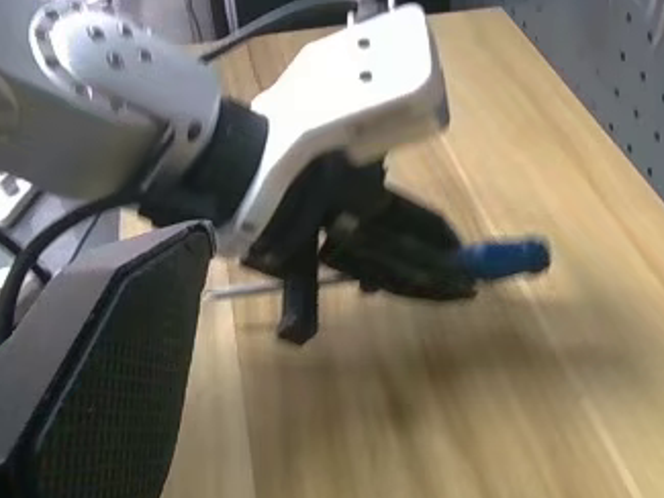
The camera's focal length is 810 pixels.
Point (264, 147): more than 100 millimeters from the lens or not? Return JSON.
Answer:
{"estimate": true}
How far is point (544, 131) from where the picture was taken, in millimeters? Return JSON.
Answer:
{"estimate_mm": 474}
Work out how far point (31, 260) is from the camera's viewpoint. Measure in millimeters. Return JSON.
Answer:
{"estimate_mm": 294}
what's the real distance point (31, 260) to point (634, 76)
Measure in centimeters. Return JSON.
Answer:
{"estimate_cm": 31.1}
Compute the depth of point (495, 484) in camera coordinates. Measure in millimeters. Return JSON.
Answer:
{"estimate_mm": 305}
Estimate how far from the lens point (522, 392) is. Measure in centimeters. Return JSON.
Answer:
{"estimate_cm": 33.5}
